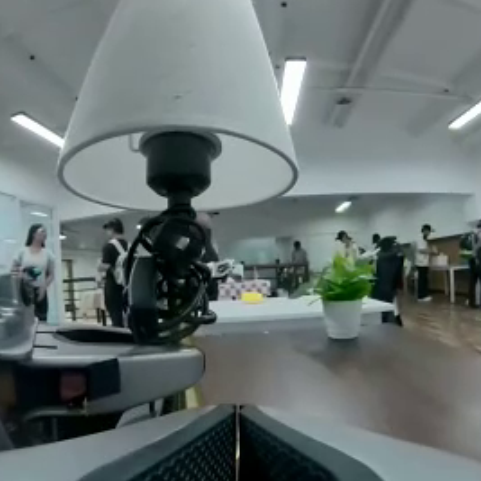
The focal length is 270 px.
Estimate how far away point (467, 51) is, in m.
2.114
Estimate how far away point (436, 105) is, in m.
3.166
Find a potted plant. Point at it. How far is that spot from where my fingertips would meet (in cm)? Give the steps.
Where the fingertips would meet: pixel (231, 395), depth ≈ 10.7 cm
Potted plant: pixel (343, 289), depth ≈ 64.8 cm
Ahead = object depth - fingertip depth = 64.8 - 10.7 = 54.1 cm
Right of the fingertips ≈ 24.0 cm
Down from the fingertips ≈ 0.0 cm
Distance = √(ahead² + right² + down²) = √(54.1² + 24.0² + 0.0²) = 59.2 cm
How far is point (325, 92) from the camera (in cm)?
322.6
